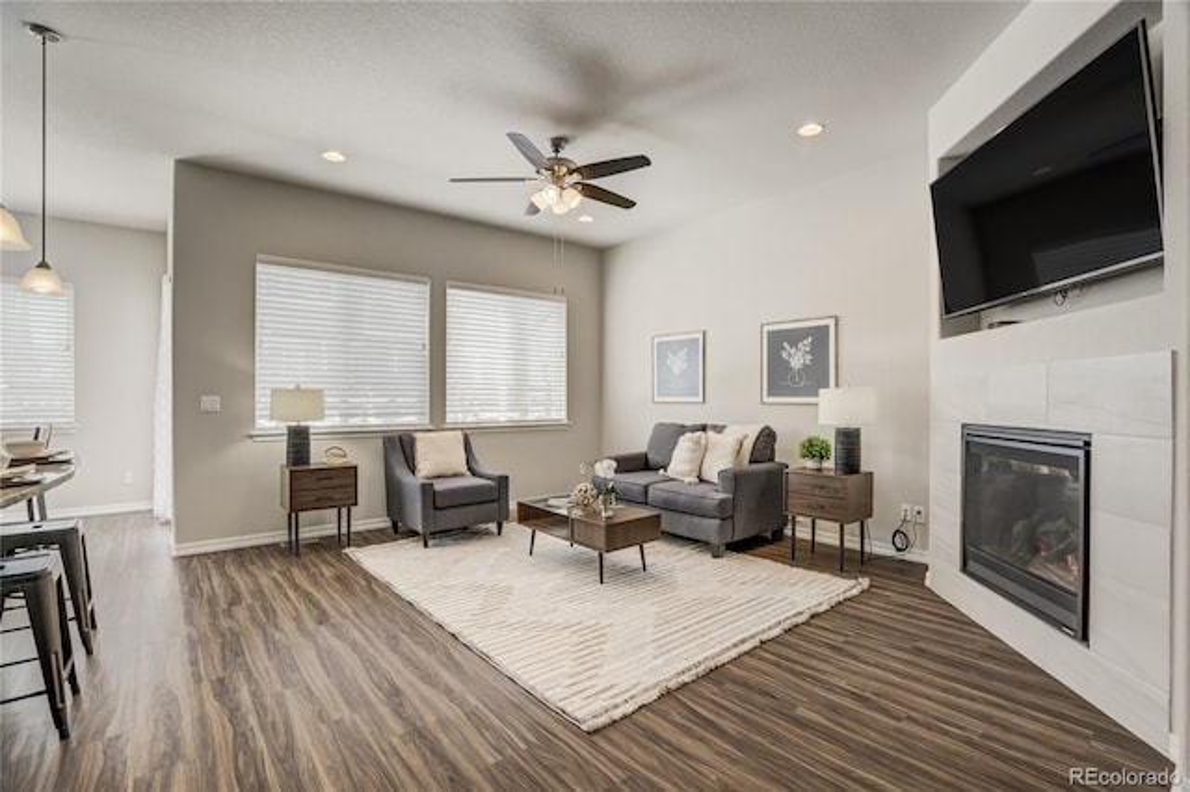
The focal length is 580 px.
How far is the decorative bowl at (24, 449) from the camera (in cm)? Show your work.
Edges: (3, 449), (46, 449)
True size ≈ 21.9 cm
Size in the image = 46 - 3 = 43 px
Distance from the camera = focal length * true size / size in the image = 580 * 21.9 / 43 = 295.4 cm
